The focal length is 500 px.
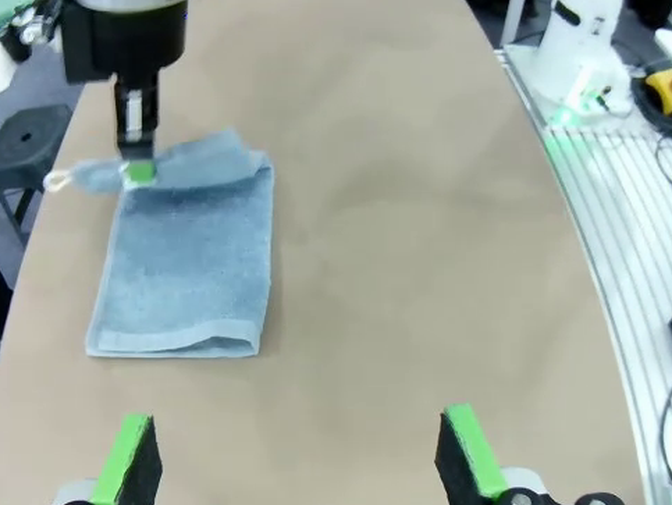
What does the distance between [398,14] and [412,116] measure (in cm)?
25.5

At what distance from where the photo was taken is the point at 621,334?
0.591 m

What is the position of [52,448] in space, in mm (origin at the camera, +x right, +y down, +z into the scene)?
(-243, 167, 363)

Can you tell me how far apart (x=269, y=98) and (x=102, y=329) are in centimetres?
34.8

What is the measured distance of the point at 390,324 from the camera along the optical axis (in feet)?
1.440

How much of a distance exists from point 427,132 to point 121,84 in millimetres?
363

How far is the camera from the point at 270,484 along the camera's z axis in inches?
14.09

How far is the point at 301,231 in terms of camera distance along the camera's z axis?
0.493 metres

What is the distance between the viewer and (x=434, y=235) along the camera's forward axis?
0.494 m

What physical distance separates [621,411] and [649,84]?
75.1 cm

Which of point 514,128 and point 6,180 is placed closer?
point 514,128

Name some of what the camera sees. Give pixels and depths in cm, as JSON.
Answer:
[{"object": "towel", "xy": [189, 269], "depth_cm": 46.6}, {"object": "stool", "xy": [28, 150], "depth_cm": 120.8}]

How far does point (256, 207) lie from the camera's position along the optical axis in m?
0.508

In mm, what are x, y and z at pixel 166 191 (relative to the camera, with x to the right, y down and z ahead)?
(-181, -67, 518)

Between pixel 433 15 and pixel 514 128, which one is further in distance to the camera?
pixel 433 15

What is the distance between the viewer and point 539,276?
0.470 m

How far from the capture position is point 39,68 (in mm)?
2180

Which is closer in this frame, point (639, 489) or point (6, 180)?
point (639, 489)
